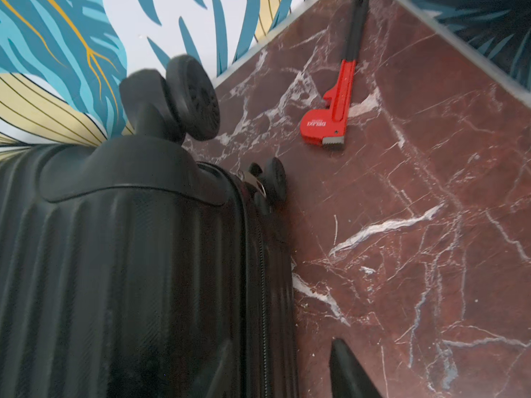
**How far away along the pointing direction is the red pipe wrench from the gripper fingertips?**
It's 260 mm.

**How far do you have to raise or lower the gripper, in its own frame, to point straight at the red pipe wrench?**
Looks like 46 mm up.

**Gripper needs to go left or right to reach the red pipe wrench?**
For the red pipe wrench, it's right.

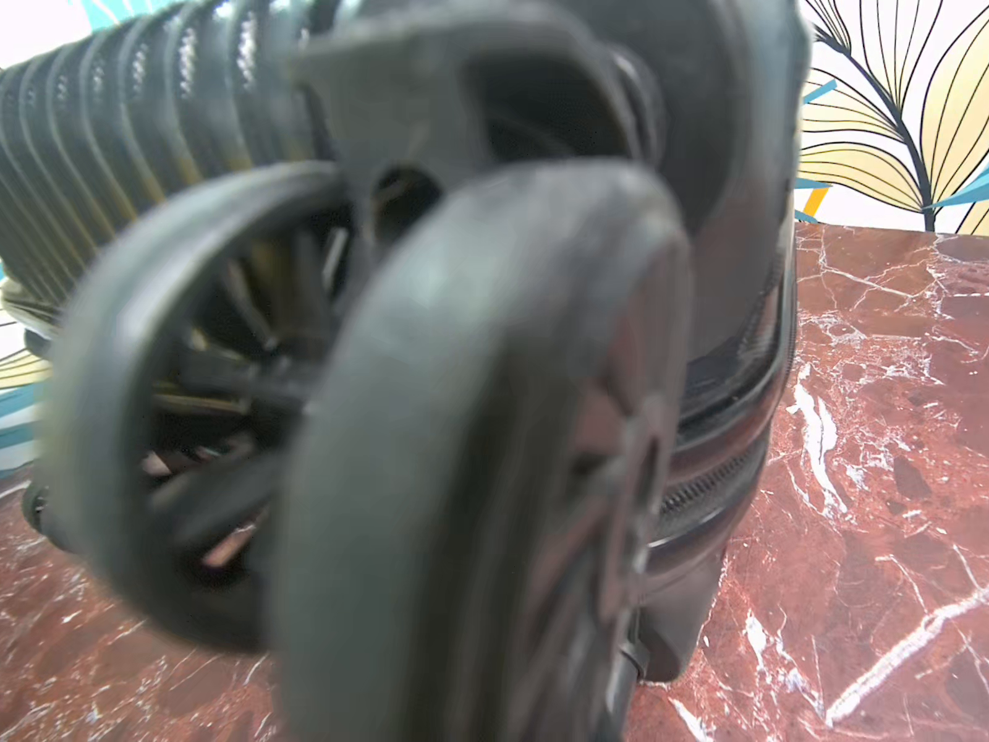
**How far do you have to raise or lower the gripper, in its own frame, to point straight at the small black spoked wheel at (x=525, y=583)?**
Looks like 50 mm up.

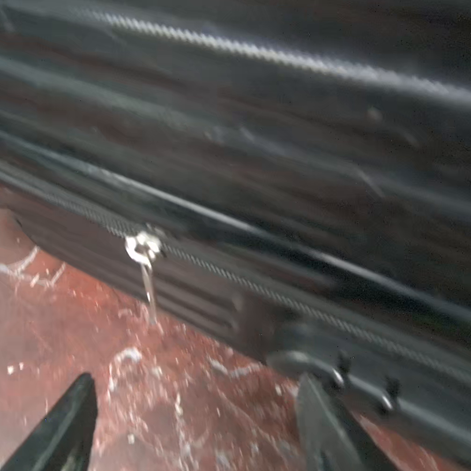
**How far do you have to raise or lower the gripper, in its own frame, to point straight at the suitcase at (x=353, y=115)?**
Looks like 75 mm up.

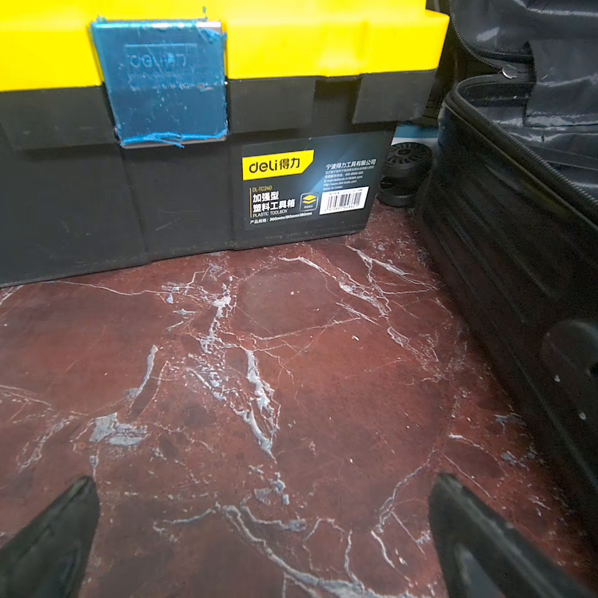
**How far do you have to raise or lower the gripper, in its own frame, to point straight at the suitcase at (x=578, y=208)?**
Looks like 54 mm up.

